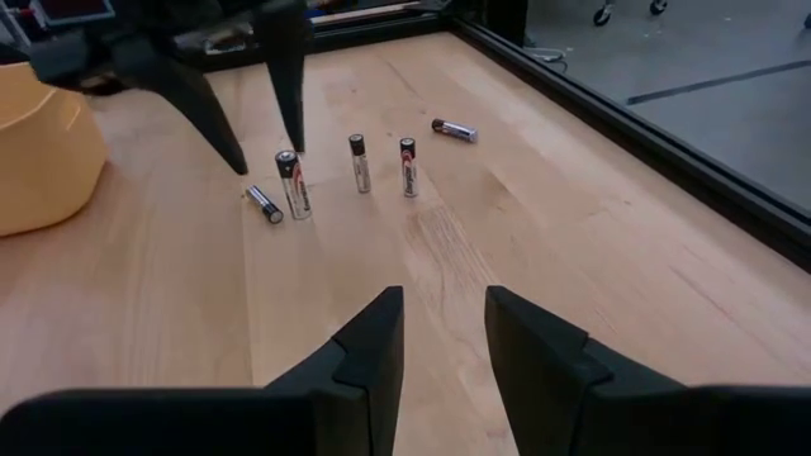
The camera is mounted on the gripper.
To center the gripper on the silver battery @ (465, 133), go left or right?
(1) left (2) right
(2)

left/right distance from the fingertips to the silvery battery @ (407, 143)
left by 1.1 centimeters

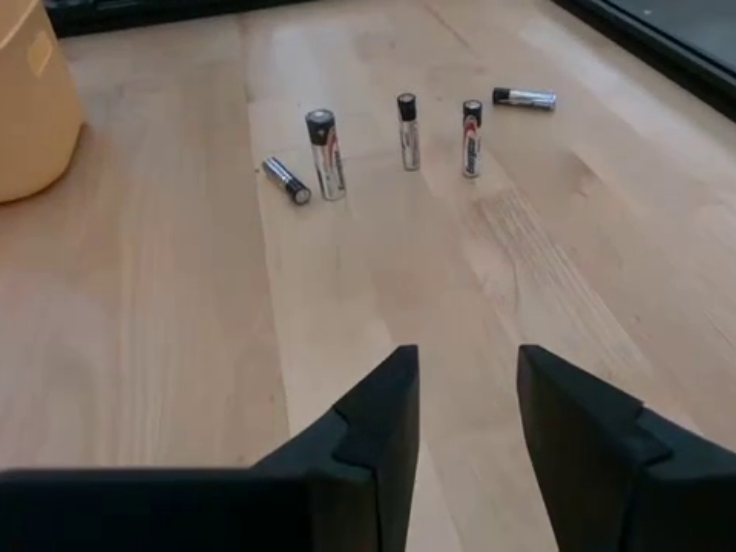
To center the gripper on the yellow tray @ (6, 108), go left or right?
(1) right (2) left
(2)

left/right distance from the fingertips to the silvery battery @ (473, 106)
right by 1.5 centimeters

